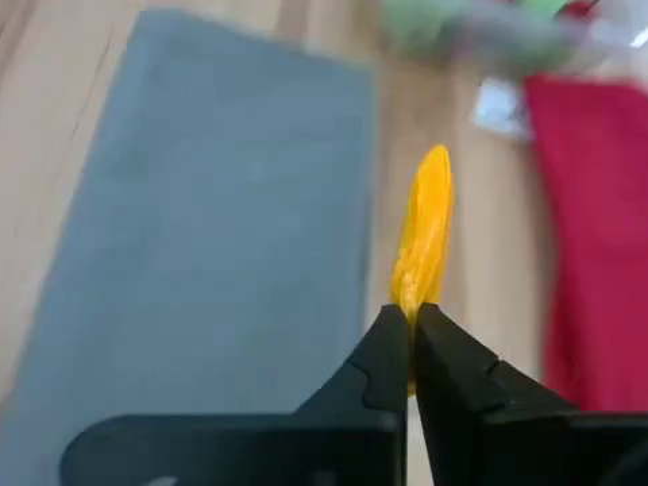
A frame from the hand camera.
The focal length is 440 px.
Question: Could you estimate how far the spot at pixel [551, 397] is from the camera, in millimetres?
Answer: 58 mm

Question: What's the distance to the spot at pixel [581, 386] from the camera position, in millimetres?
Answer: 194 mm

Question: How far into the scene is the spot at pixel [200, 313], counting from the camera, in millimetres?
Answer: 168 mm

